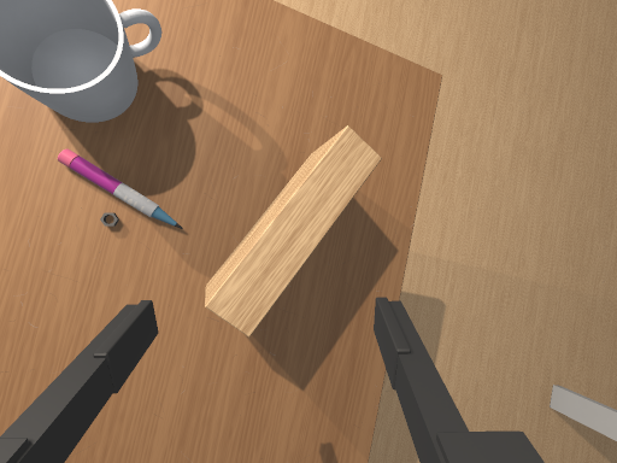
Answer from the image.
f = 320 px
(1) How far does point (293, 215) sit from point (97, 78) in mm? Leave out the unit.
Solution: 179
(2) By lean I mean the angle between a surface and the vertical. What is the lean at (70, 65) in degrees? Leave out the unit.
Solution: 90
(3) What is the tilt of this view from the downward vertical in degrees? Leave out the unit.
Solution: 17
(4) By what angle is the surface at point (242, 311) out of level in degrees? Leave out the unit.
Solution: 0
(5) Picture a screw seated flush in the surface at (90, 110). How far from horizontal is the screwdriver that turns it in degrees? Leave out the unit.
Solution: 4
